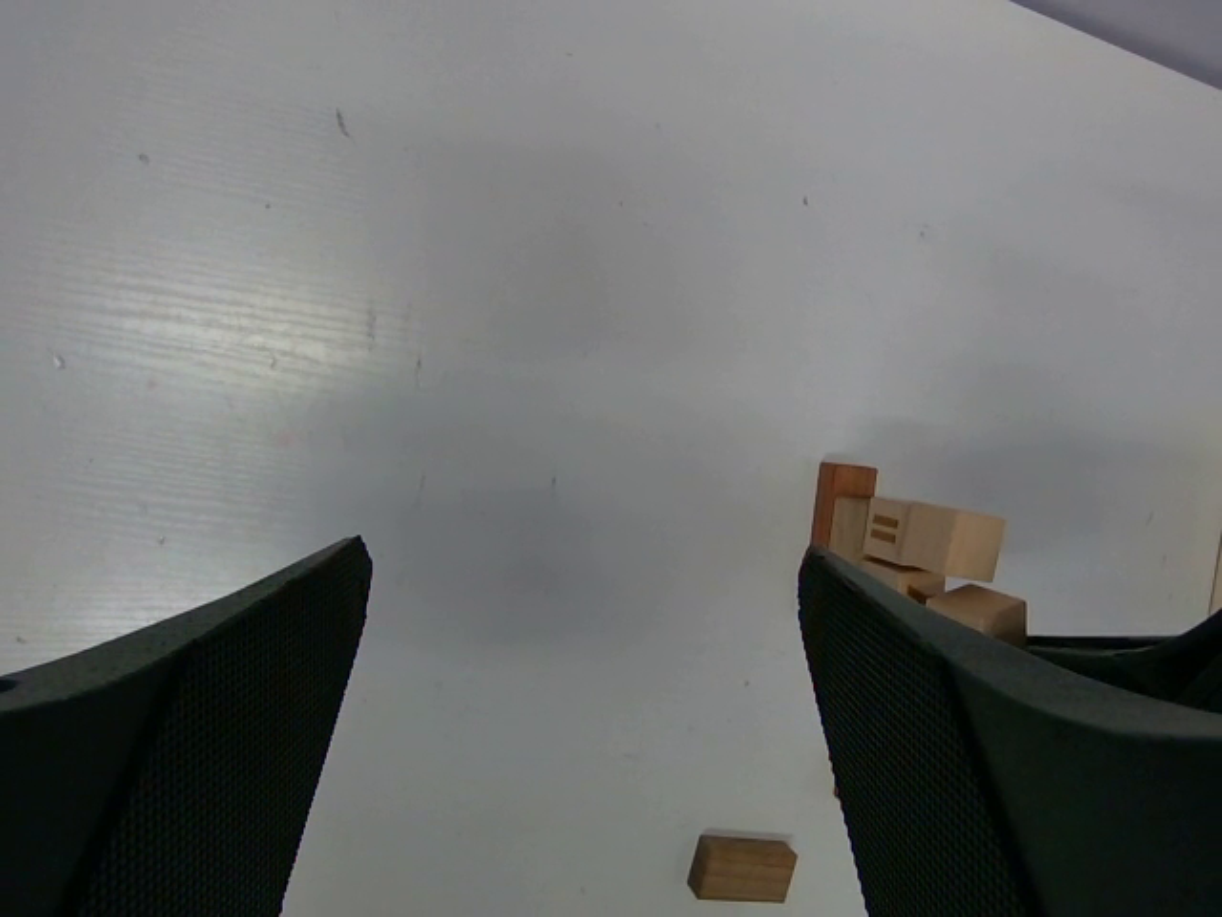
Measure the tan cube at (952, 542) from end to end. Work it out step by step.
Physical size ≈ 6.2 cm
Opposite edges: (868, 526), (999, 552)
Apparent size = √((999 − 868)² + (552 − 526)²) = 134 px
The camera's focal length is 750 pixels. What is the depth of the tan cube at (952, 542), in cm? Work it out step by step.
Depth = focal length × physical size / apparent size = 750 × 6.2 / 134 = 34.7 cm
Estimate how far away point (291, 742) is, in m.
0.114
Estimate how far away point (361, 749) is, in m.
0.356
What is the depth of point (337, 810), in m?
0.355
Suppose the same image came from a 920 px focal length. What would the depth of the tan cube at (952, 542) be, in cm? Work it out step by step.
Depth = focal length × physical size / apparent size = 920 × 6.2 / 134 = 42.6 cm
